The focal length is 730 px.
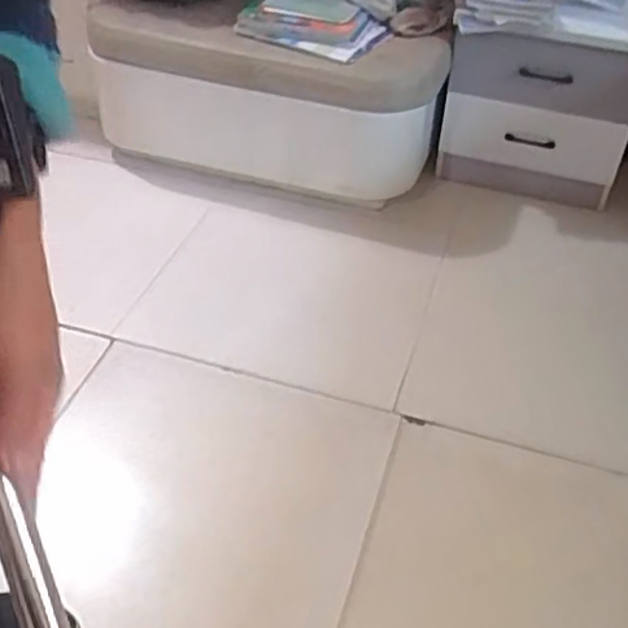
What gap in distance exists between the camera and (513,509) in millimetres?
1310

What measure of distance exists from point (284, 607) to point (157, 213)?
39.30 inches

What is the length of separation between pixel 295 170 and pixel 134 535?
94.4 centimetres

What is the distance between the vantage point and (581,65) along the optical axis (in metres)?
1.718

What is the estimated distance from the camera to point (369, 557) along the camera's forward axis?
120.1 centimetres

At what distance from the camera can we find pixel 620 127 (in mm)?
1745

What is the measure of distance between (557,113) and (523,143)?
109mm

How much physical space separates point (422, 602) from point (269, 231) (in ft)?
3.345

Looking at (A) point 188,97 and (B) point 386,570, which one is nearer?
(B) point 386,570

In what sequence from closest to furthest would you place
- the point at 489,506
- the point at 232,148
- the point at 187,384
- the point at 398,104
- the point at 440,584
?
the point at 440,584 → the point at 489,506 → the point at 187,384 → the point at 398,104 → the point at 232,148

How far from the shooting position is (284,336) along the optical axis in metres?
1.802

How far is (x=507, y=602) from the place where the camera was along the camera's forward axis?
3.787 feet

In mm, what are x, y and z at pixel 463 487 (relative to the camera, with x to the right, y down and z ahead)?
(272, 314, 1332)

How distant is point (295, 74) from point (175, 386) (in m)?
0.754

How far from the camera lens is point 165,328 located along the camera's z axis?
5.625 ft

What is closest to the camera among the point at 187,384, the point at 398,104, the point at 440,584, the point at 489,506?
the point at 440,584

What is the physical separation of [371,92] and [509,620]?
1099 millimetres

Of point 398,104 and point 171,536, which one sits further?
point 398,104

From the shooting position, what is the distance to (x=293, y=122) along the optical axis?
1742 millimetres

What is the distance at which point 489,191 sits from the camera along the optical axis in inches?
76.64

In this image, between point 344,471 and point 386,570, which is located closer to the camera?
point 386,570

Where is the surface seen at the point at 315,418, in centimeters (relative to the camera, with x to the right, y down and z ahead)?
(0.4, 19.7, 138.9)

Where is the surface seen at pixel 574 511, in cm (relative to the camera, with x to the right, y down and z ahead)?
(46.0, 34.9, 129.5)
